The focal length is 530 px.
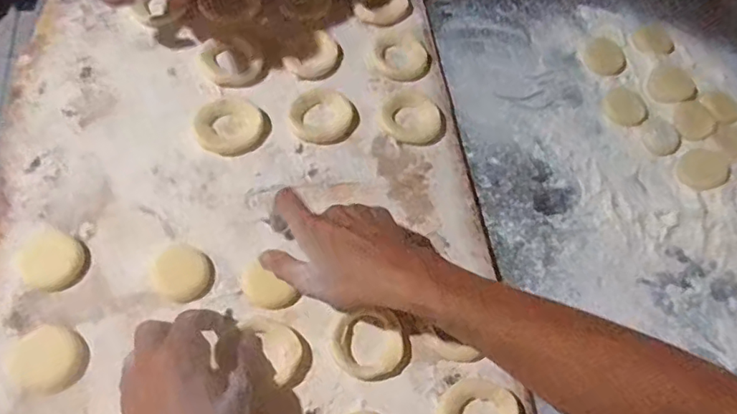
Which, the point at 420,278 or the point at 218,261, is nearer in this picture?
the point at 420,278

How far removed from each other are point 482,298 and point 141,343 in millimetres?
240

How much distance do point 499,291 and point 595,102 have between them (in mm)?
329

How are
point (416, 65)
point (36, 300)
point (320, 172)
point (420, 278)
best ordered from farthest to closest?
point (416, 65) → point (320, 172) → point (36, 300) → point (420, 278)

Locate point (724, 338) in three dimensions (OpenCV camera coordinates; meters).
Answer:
(0.323, 0.119, 0.484)

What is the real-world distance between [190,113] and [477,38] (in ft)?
1.09

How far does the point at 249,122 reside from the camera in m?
0.51

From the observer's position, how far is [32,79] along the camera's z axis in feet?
1.67

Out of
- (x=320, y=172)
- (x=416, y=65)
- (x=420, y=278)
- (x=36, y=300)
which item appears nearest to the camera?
(x=420, y=278)

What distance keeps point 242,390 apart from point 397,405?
127mm

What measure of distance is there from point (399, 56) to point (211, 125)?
0.21 metres

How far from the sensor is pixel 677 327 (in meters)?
0.48

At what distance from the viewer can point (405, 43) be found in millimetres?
585

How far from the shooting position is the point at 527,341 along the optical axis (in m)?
0.34

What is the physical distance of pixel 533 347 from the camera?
0.34 metres

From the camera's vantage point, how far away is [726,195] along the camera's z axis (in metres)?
0.54

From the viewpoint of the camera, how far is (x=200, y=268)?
0.45m

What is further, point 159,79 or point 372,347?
point 159,79

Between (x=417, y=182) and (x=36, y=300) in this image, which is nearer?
(x=36, y=300)

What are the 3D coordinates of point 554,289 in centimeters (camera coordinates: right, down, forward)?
(17.0, 7.5, 48.8)

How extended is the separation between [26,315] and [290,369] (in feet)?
0.69

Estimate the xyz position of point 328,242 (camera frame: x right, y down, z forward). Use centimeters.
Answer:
(-3.0, 2.6, 39.8)

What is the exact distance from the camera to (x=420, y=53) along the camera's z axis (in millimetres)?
585
